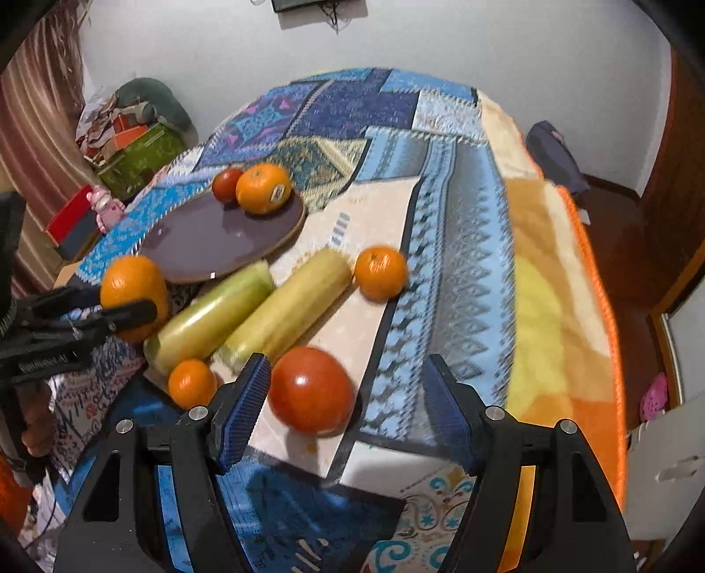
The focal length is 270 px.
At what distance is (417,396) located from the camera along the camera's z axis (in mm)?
143

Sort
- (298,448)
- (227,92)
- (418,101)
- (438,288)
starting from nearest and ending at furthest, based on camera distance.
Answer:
(298,448), (438,288), (418,101), (227,92)

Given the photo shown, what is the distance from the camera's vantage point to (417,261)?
0.646 feet

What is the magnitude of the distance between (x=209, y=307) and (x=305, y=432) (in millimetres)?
106

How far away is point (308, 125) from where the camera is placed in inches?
15.74

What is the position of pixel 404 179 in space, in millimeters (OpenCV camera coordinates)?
(68, -128, 287)

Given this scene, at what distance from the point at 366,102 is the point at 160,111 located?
4.764ft

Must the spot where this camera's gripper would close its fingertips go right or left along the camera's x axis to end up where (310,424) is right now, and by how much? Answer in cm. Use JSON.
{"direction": "left", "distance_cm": 1.8}

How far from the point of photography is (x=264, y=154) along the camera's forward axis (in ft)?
1.305

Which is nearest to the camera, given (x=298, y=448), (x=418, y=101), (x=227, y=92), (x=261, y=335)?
(x=298, y=448)

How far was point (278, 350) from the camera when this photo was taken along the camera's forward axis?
0.160 metres

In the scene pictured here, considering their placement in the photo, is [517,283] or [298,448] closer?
[298,448]

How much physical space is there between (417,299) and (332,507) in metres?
0.140

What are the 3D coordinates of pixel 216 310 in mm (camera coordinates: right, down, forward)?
(-88, 12, 173)

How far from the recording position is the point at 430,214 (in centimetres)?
21.1

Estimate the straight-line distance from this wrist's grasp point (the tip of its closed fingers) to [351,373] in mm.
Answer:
34

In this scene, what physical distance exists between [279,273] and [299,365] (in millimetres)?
109

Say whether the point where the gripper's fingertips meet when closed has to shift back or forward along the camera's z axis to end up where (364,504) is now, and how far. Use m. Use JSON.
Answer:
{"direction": "back", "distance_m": 0.021}

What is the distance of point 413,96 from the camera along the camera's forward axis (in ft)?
1.292

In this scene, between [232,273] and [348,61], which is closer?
[232,273]

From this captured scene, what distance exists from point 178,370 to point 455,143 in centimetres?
41.6

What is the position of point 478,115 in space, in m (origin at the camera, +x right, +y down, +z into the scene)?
(0.243, -0.321, 0.376)

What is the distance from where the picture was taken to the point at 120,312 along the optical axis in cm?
12.7

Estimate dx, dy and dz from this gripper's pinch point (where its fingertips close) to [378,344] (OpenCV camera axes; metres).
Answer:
(0.020, -0.004, 0.040)

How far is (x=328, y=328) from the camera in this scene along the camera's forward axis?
18.3 cm

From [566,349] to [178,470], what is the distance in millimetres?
206

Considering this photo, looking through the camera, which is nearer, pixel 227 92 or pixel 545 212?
pixel 545 212
